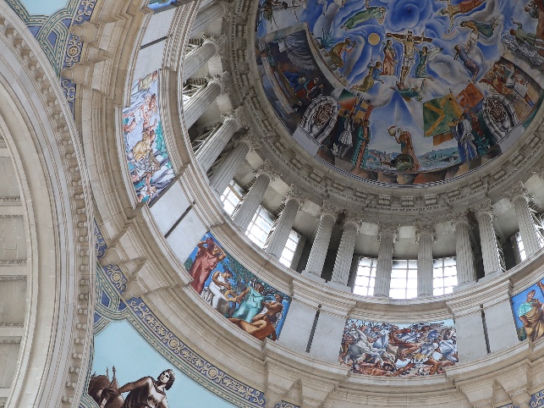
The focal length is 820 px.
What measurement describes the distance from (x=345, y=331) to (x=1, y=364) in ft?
25.1

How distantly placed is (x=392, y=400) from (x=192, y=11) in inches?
390

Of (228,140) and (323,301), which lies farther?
(228,140)

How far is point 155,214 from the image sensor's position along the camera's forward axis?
18227 mm

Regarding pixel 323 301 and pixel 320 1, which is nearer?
pixel 323 301

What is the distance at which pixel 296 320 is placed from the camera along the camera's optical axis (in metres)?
19.8

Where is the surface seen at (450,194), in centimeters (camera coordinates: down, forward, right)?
(-31, 2581, 569)

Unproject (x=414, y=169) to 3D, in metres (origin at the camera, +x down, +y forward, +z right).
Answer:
(-1.16, 27.53, 4.84)

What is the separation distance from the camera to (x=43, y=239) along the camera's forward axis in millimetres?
16238

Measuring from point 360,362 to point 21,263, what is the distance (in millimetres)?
7661

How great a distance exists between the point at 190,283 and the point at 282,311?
2692mm

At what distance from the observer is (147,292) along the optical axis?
17.5 metres

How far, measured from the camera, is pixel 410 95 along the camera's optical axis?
29187 millimetres

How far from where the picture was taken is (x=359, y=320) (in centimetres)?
2007

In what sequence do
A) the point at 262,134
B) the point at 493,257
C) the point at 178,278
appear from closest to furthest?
the point at 178,278 < the point at 493,257 < the point at 262,134

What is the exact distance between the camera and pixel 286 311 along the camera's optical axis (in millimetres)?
19929

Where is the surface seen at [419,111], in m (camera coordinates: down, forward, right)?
(-3.31, 28.96, 5.24)

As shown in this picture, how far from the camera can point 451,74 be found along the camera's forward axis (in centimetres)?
2874

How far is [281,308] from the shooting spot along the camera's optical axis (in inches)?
786

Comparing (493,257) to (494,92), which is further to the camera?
(494,92)

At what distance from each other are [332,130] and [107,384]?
14016 millimetres

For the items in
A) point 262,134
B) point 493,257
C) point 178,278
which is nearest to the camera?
point 178,278

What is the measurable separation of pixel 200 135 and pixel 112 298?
832cm
